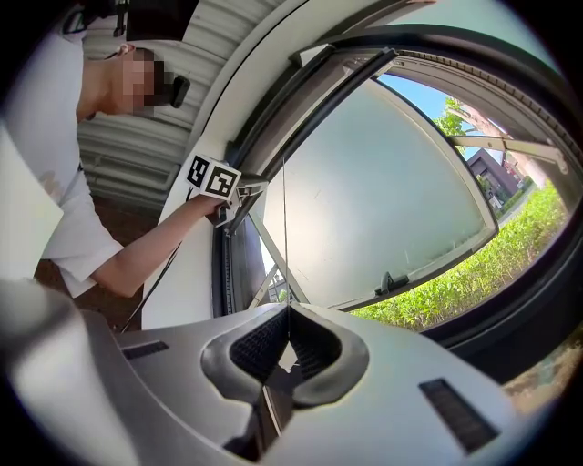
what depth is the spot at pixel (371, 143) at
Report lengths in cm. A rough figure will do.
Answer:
About 37 cm from the camera.
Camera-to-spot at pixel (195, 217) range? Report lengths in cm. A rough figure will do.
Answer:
I'd say 28 cm.
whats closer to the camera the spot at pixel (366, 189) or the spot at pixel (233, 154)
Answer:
The spot at pixel (366, 189), by the look of it.
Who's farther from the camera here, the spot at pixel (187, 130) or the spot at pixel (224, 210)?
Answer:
The spot at pixel (187, 130) lies farther out.
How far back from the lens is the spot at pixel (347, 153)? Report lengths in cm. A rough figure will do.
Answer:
About 43 cm from the camera.
